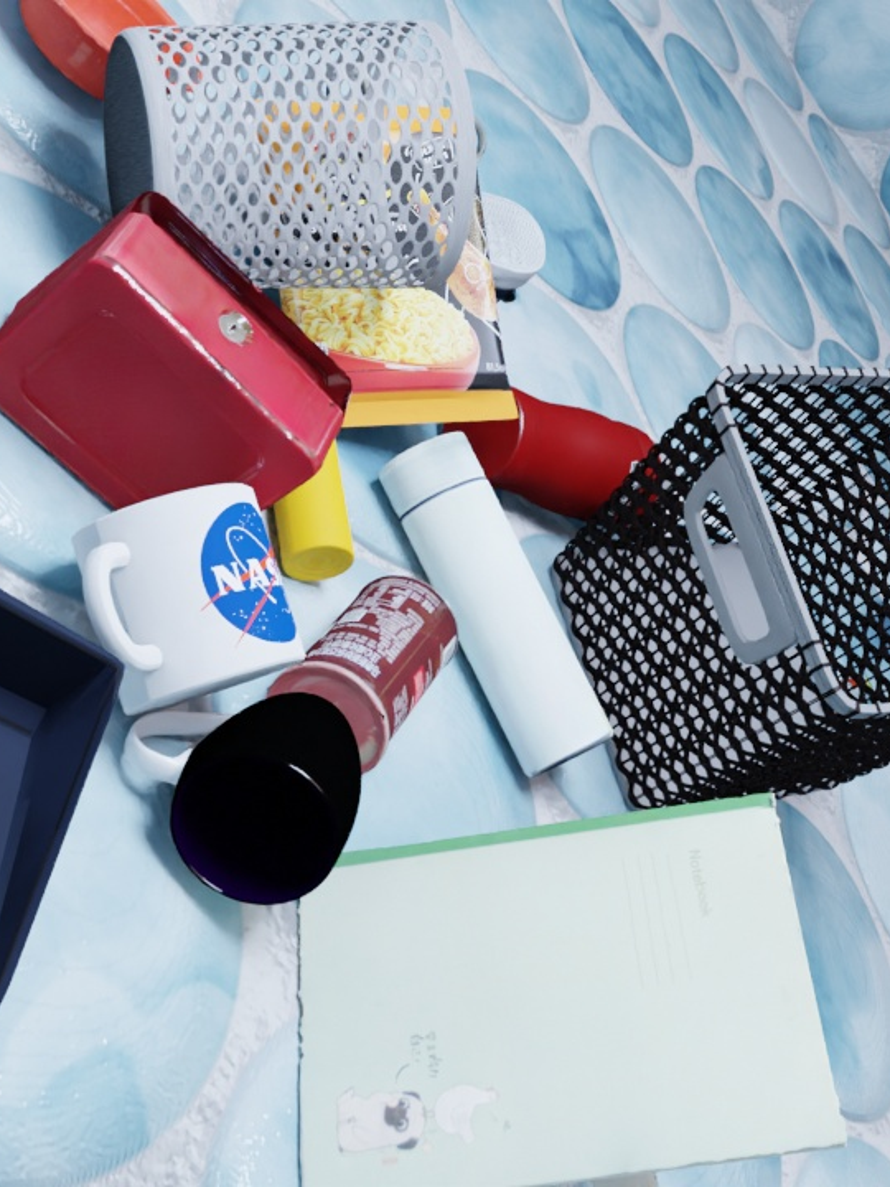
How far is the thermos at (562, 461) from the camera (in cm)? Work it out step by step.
Edge pixels: (446, 424), (618, 487)
Physical size across the view ≈ 14.1 cm
Size in the image = √((618 − 446)² + (487 − 424)²) = 183 px
Focal length ≈ 1510 px
Distance from the camera = focal length × physical size / size in the image = 1510 × 14.1 / 183 = 116.3 cm
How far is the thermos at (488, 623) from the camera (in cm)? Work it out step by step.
Edge pixels: (416, 444), (573, 758)
Physical size across the view ≈ 23.3 cm
Size in the image = √((573 − 416)² + (758 − 444)²) = 351 px
Distance from the camera = focal length × physical size / size in the image = 1510 × 23.3 / 351 = 100.2 cm
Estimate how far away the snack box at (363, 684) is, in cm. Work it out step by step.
Edge pixels: (268, 696), (454, 619)
Physical size across the view ≈ 11.4 cm
Size in the image = √((454 − 268)² + (696 − 619)²) = 201 px
Distance from the camera = focal length × physical size / size in the image = 1510 × 11.4 / 201 = 85.6 cm
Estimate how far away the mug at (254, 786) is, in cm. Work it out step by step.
Edge pixels: (273, 694), (273, 905)
Physical size across the view ≈ 10.5 cm
Size in the image = 905 − 694 = 211 px
Distance from the camera = focal length × physical size / size in the image = 1510 × 10.5 / 211 = 75.1 cm
